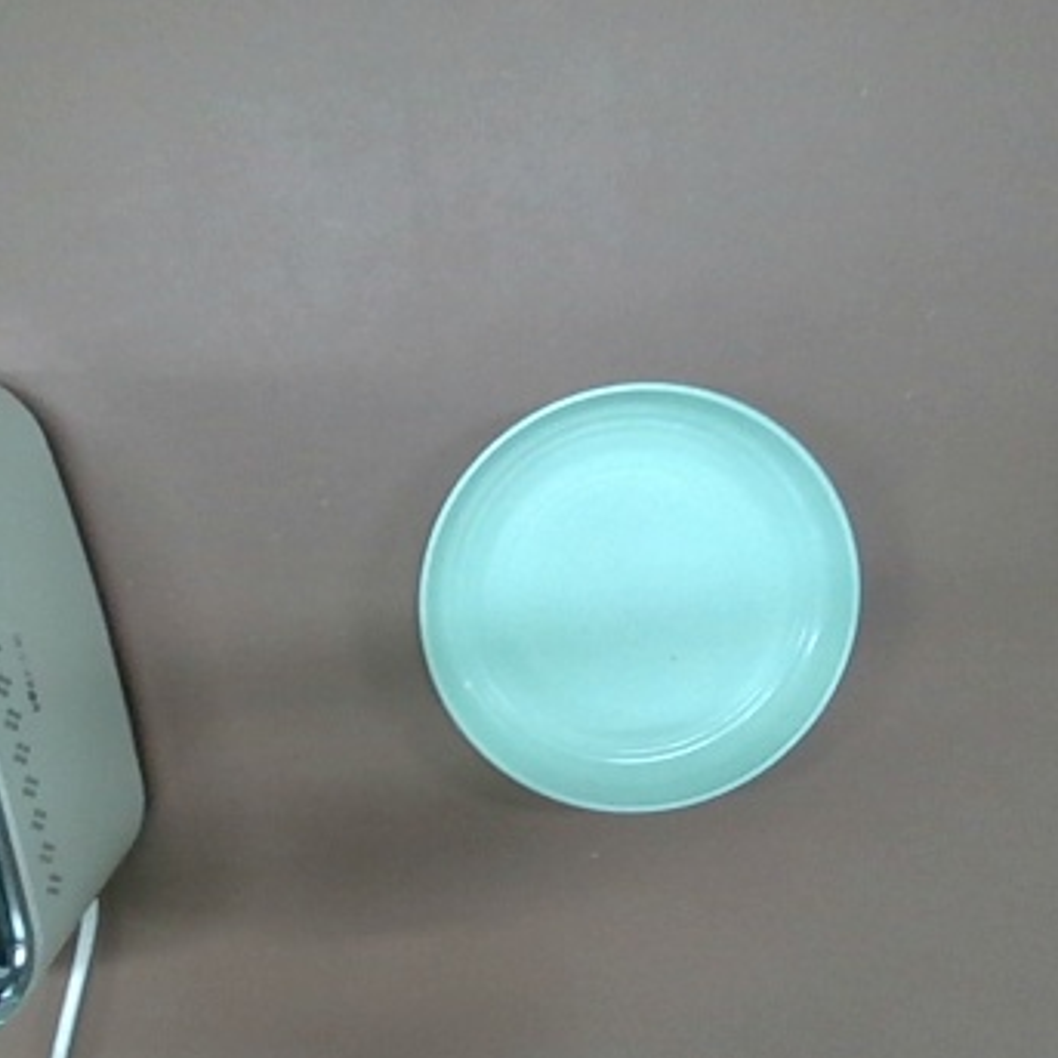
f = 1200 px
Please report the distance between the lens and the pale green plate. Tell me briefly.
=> It's roughly 0.561 m from the lens.
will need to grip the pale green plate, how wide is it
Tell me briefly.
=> About 0.200 m.
